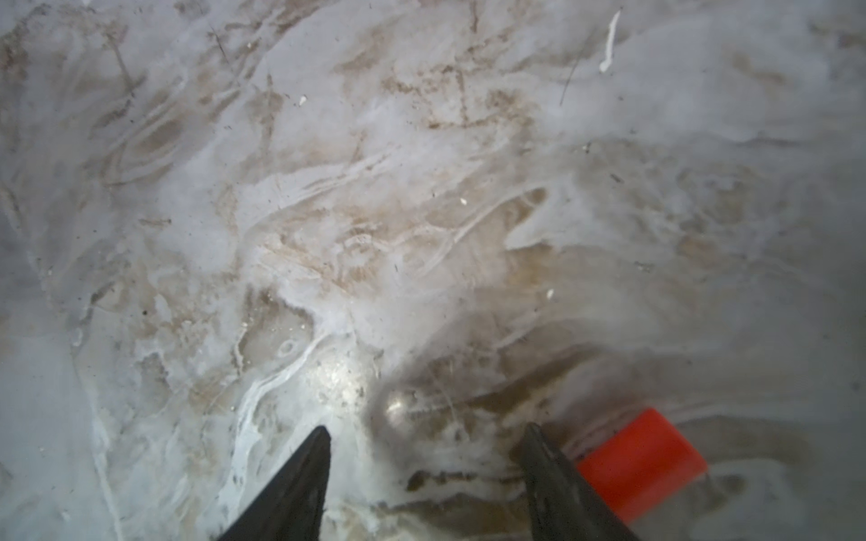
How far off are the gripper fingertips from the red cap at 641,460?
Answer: 0.060m
